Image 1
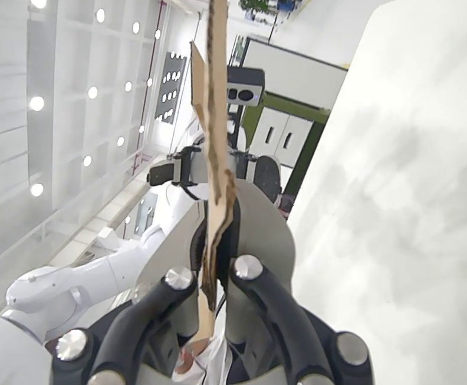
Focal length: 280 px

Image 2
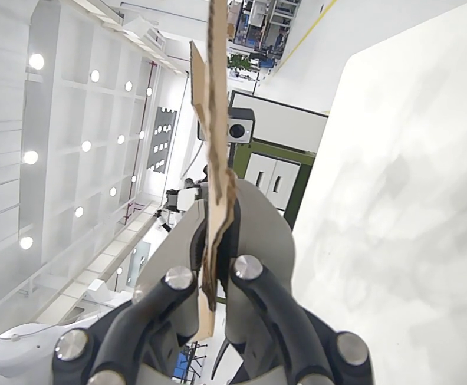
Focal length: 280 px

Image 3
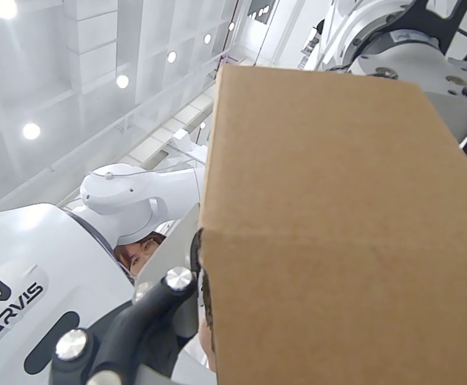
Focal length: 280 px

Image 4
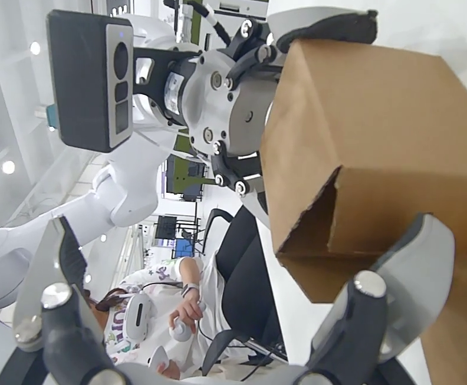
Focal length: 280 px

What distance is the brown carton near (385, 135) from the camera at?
0.3ft

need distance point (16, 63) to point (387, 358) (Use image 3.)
16.4ft

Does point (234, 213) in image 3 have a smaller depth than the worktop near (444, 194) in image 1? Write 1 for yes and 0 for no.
1

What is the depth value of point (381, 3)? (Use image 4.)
0.6ft

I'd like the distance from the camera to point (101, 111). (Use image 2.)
18.7ft

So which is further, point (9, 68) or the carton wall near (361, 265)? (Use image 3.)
point (9, 68)

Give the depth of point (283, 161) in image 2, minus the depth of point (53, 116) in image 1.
-9.7ft

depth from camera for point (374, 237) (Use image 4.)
0.3ft

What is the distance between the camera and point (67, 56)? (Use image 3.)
13.7ft

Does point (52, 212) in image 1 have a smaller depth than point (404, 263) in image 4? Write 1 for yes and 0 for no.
0

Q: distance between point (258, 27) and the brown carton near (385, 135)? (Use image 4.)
0.4ft

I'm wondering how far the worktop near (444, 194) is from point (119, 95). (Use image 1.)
22.2ft

